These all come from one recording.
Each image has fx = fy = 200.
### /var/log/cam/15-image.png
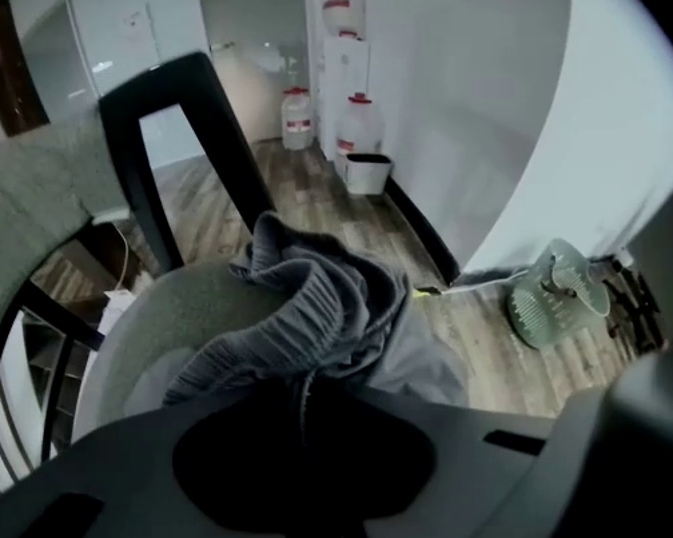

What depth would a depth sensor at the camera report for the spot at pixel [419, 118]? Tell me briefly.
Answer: Roughly 29.6 inches from the viewpoint.
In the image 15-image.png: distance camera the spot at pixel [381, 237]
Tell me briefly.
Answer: Roughly 35.5 inches from the viewpoint.
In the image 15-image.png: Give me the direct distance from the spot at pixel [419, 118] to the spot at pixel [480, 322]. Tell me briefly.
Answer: Just about 33.0 inches.
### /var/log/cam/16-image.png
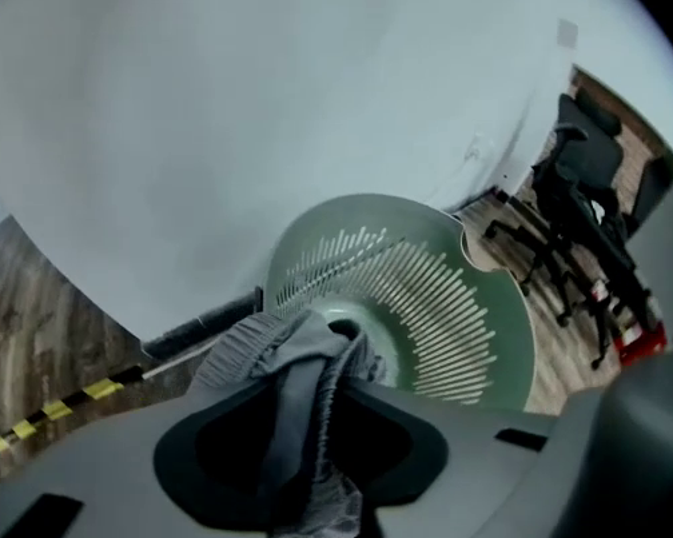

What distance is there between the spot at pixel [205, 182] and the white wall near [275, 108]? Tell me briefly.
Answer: Approximately 4.2 inches.
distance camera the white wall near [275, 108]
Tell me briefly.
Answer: Around 6.9 inches.
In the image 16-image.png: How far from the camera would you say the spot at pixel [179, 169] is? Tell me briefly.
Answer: About 5.8 inches from the camera.
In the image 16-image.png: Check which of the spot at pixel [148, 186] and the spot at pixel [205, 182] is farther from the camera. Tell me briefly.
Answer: It's the spot at pixel [205, 182].
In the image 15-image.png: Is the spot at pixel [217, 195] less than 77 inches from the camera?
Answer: yes
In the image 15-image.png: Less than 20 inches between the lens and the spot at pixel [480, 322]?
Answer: no
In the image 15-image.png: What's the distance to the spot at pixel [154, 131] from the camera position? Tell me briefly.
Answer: That's 51.5 inches.
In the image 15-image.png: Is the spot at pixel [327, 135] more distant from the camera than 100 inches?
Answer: no
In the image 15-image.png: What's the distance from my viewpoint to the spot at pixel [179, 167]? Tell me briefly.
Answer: The depth is 57.9 inches.
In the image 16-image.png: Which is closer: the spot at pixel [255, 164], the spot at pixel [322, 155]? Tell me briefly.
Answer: It's the spot at pixel [255, 164].
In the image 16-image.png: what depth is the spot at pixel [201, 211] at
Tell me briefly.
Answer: That's 7.6 inches.
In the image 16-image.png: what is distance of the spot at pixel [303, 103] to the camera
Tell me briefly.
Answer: 7.5 inches or so.
